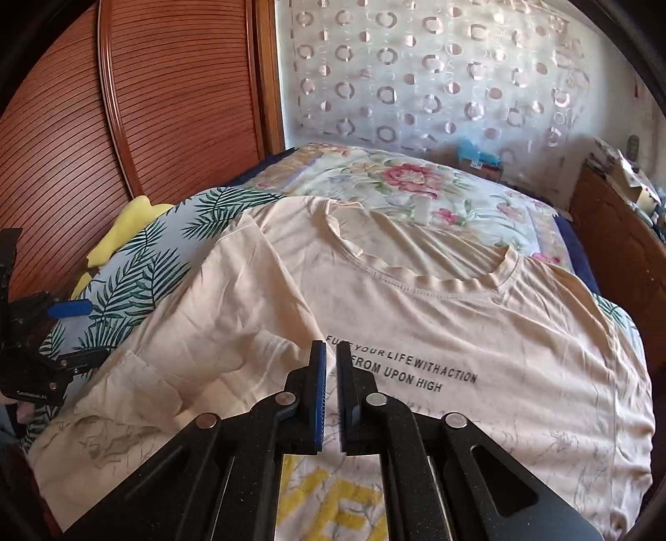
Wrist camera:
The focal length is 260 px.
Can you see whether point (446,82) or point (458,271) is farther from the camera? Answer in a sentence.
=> For point (446,82) versus point (458,271), the deeper object is point (446,82).
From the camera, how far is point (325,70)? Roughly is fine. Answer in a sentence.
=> The distance between the lens and point (325,70) is 1339 mm.
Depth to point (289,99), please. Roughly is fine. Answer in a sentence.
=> The depth at point (289,99) is 1588 mm.
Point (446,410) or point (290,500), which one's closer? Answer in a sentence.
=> Of point (290,500) and point (446,410), the one in front from the camera's view is point (290,500).
